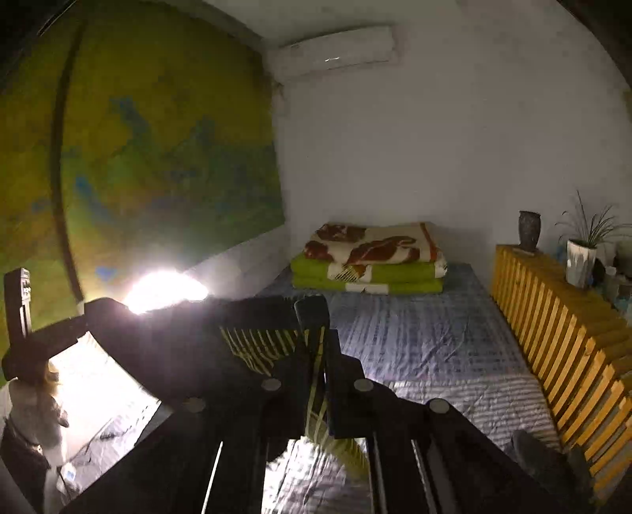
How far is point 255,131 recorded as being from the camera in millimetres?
1298

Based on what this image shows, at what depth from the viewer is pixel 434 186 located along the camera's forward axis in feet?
4.684

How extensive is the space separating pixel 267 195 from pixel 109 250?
1084 millimetres

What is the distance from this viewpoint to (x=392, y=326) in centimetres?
94.4

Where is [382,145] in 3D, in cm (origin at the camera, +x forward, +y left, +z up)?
(142.5, -43.6, 83.3)

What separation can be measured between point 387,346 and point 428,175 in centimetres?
119.2

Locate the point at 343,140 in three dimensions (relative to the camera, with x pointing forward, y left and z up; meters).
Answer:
(1.469, -0.184, 0.884)

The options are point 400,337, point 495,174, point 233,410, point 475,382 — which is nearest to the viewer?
point 233,410

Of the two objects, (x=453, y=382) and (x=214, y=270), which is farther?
(x=214, y=270)

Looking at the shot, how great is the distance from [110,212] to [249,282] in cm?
86.5

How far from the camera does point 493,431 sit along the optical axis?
0.385m

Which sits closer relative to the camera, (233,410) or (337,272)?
(233,410)

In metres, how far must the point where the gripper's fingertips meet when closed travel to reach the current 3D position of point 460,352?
0.801

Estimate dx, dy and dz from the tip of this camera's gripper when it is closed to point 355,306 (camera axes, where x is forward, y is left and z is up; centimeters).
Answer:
(102.8, -18.8, -13.5)

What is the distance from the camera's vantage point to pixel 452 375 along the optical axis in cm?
61.8

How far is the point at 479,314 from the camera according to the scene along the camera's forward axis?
0.875 metres

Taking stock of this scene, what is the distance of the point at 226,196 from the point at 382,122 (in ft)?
3.636

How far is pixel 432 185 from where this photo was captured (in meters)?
1.430

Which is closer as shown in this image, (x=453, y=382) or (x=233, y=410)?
(x=233, y=410)

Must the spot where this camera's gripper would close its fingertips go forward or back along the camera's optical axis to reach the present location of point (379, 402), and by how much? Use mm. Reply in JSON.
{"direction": "back", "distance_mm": 56}

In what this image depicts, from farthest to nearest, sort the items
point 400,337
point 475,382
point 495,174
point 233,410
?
1. point 495,174
2. point 400,337
3. point 475,382
4. point 233,410

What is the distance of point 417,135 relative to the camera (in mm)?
1331

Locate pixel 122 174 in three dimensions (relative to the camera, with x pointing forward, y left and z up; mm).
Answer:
(566, 643, 318)

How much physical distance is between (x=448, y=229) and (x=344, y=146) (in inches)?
35.90

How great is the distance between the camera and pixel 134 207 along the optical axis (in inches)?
24.98

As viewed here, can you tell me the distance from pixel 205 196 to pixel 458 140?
1.575 m

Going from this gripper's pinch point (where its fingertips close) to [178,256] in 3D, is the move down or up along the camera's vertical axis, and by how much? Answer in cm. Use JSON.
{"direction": "up", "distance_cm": 9.4}
